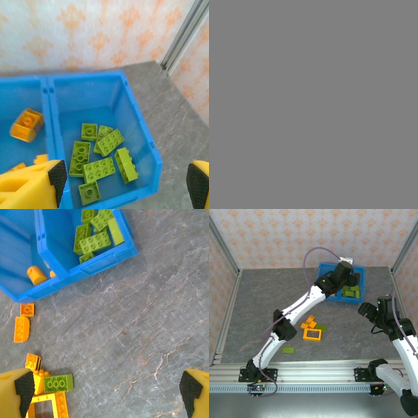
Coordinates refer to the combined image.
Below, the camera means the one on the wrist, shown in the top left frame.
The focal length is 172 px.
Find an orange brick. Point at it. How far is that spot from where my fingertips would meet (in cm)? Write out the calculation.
Where the fingertips would meet: pixel (126, 168), depth ~ 9.4 cm
Orange brick: pixel (26, 125), depth ~ 32.1 cm
Ahead = object depth - fingertip depth = 32.1 - 9.4 = 22.7 cm
Right of the fingertips ~ -18.6 cm
Down from the fingertips ~ 0.4 cm
Straight-line distance = sqrt(ahead**2 + right**2 + down**2) = sqrt(22.7**2 + (-18.6)**2 + 0.4**2) = 29.3 cm
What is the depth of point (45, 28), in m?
0.346
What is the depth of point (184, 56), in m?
0.573
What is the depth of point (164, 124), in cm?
45.5
